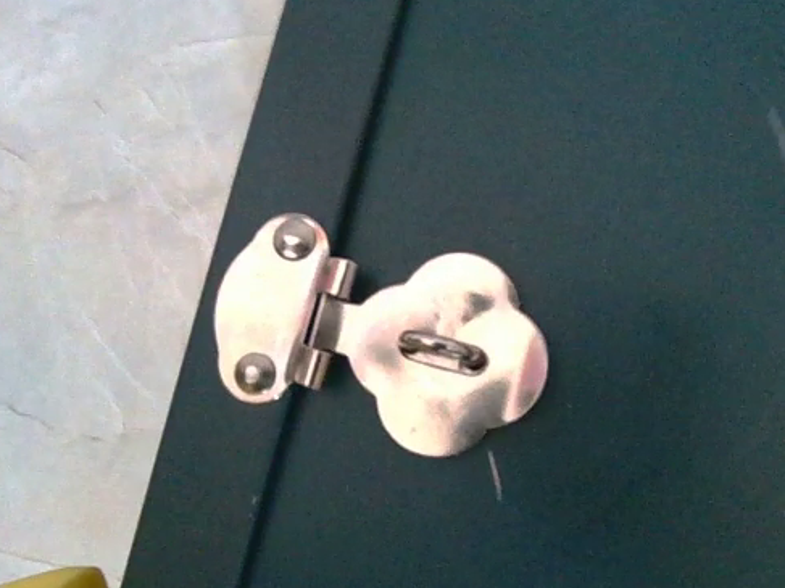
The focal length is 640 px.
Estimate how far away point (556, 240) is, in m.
0.079
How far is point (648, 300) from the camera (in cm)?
7.6
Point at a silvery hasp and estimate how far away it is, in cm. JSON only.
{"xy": [403, 348], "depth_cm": 7.9}
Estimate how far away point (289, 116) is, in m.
0.087
